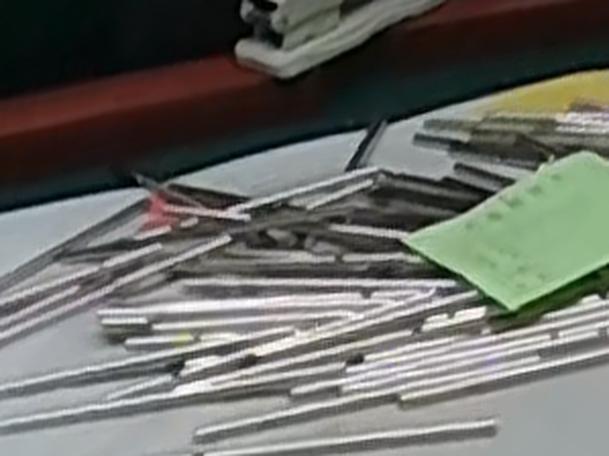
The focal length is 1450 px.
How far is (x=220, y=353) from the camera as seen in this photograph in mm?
504

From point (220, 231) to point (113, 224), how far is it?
0.051 metres

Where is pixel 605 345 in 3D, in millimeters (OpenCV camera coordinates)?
(103, 40, 498)

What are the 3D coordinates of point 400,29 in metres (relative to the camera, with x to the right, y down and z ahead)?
(0.047, -0.098, 0.709)

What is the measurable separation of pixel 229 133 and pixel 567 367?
22.7 cm

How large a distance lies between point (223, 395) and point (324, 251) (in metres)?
0.097

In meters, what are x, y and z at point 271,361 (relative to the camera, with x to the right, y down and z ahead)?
(-0.011, 0.045, 0.491)

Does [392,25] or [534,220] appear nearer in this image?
[534,220]

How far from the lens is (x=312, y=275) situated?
1.779 ft

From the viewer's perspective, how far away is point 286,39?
0.665m

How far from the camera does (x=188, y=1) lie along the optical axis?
2.547 ft

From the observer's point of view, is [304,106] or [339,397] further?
[304,106]

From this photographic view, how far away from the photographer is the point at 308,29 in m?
0.675

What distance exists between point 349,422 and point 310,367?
0.100 feet

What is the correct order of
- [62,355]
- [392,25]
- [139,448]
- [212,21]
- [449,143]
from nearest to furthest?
1. [139,448]
2. [62,355]
3. [449,143]
4. [392,25]
5. [212,21]

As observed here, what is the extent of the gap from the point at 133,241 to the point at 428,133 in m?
0.155

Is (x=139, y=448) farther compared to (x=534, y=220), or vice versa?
(x=534, y=220)

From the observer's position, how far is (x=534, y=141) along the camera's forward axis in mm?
619

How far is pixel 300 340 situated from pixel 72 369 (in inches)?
3.12

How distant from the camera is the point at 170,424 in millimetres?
466

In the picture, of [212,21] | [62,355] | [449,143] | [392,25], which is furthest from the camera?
[212,21]

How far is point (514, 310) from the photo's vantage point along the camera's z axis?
50.2cm

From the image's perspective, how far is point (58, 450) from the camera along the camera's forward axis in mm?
462
